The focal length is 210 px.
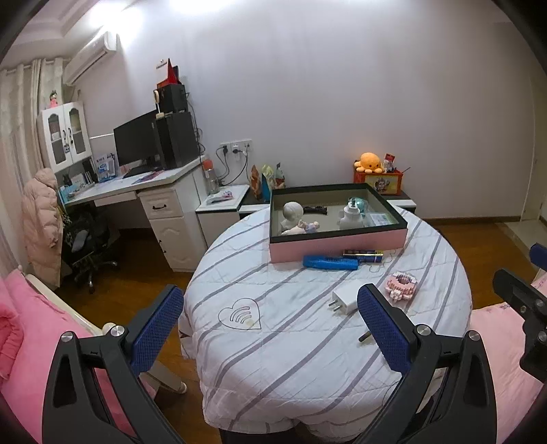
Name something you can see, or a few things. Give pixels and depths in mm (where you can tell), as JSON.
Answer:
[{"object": "white charger", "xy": [344, 296], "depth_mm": 280}, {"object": "small glass bottle", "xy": [364, 335]}]

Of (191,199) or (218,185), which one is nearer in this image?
(191,199)

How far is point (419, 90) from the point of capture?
3.327 feet

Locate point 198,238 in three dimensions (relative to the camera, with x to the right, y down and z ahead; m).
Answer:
(-0.475, 0.091, 1.380)

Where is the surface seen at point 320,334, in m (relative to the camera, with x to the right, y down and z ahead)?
(0.070, 0.147, 0.250)

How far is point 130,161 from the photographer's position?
1.430m

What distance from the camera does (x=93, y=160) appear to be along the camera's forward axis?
5.361ft

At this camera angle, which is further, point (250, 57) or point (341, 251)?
point (250, 57)

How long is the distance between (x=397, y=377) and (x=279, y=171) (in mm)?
1280

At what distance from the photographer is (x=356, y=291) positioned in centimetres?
28.3

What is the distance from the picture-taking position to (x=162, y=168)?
1309mm

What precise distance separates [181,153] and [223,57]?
0.770 meters

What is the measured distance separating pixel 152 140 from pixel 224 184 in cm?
68.2

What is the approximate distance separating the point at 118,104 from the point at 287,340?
2.186 meters

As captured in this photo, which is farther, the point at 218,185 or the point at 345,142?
the point at 218,185

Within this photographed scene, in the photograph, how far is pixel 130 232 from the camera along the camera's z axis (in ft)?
6.835

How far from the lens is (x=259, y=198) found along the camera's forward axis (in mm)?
1420

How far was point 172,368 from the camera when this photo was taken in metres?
0.804
